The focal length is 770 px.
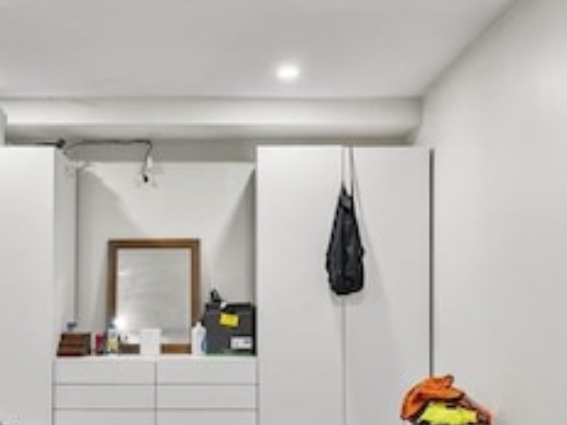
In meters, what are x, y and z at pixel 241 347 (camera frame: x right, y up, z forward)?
(-0.27, -0.86, 4.88)

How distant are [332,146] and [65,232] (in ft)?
5.92

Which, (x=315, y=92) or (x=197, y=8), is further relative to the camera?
(x=315, y=92)

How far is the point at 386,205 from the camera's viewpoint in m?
4.94

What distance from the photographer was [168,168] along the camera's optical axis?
17.6 feet

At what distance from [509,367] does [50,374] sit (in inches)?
98.5

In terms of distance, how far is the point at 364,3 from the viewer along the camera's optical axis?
11.7ft

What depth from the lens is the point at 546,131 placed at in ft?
11.0

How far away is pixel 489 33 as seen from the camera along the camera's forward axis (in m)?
4.03

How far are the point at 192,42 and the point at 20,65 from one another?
972mm

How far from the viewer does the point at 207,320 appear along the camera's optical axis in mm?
4904

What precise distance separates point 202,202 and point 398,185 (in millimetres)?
1297

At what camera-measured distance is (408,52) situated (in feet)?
14.0

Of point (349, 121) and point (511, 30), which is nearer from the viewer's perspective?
point (511, 30)

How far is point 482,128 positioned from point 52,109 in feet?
8.04

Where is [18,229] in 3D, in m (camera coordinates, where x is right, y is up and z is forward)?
(-1.60, -0.10, 4.48)

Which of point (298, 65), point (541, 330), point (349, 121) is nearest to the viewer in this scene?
point (541, 330)

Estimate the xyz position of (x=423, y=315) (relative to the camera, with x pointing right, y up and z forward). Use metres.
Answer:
(0.79, -0.63, 4.88)

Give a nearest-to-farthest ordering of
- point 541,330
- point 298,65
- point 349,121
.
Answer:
point 541,330 < point 298,65 < point 349,121

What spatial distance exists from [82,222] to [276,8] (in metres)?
2.36

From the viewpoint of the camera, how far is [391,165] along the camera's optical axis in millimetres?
4967

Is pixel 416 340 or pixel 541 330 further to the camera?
pixel 416 340

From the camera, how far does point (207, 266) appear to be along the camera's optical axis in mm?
5320
